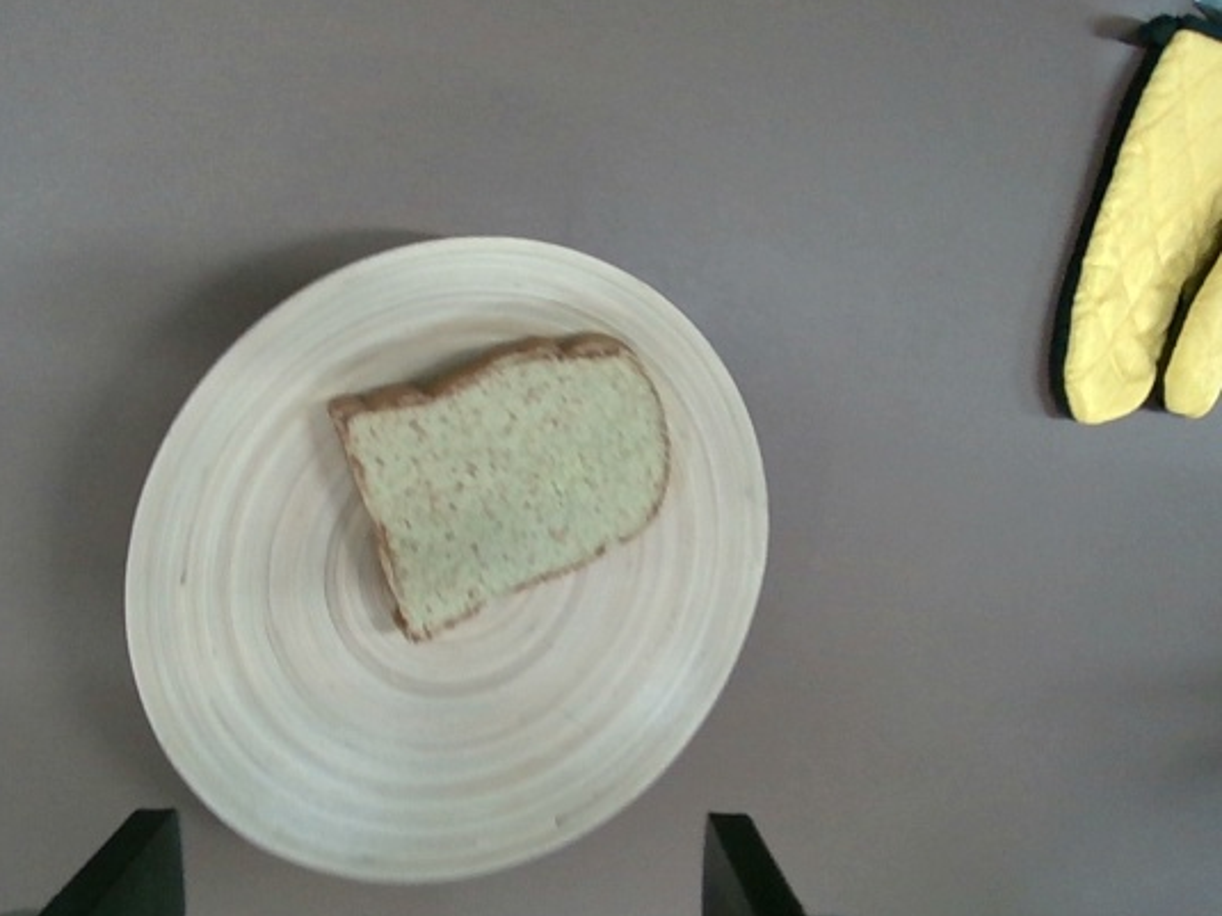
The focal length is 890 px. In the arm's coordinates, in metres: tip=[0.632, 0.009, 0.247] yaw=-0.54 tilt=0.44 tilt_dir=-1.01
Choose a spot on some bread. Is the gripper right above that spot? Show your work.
Bread: pixel (503, 483)
Spot straight below the gripper: (254, 541)
Offset right in the picture ≈ 0.108 m
Offset up in the picture ≈ 0.016 m
Picture right, in the arm's axes = (cos(yaw), sin(yaw)) = (cos(-0.54), sin(-0.54)) = (0.858, -0.514)
Picture up, in the arm's axes = (-sin(yaw), cos(yaw)) = (0.514, 0.858)
Move = offset right * picture right + offset up * picture up = 0.108 * (0.858, -0.514) + 0.016 * (0.514, 0.858) = (0.101, -0.042) m
Target = tip + move = (0.632, 0.009) + (0.101, -0.042) = (0.733, -0.033) m
Length of the move = sqrt(0.101^2 + (-0.042)^2) = 0.109 m
Lined up (within 0.02 m)? 0.109 >= 0.02, so no
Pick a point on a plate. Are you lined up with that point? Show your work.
Plate: pixel (266, 659)
Spot straight below the gripper: (254, 541)
Offset right in the picture ≈ 0.001 m
Offset up in the picture ≈ -0.056 m
Picture right, in the arm's axes = (cos(yaw), sin(yaw)) = (cos(-0.54), sin(-0.54)) = (0.858, -0.514)
Picture up, in the arm's axes = (-sin(yaw), cos(yaw)) = (0.514, 0.858)
Move = offset right * picture right + offset up * picture up = 0.001 * (0.858, -0.514) + (-0.056) * (0.514, 0.858) = (-0.028, -0.049) m
Target = tip + move = (0.632, 0.009) + (-0.028, -0.049) = (0.604, -0.040) m
Length of the move = sqrt((-0.028)^2 + (-0.049)^2) = 0.056 m
Lined up (within 0.02 m)? 0.056 >= 0.02, so no
